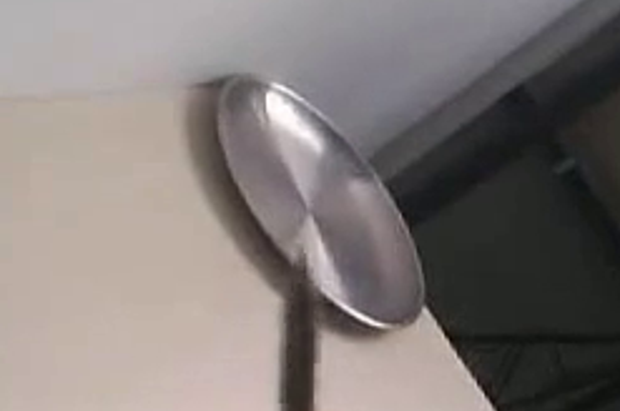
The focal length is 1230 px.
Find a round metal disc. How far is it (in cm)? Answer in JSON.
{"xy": [317, 199], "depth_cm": 85.0}
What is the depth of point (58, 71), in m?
0.638
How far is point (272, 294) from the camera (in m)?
0.728
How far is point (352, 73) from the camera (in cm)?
104.9
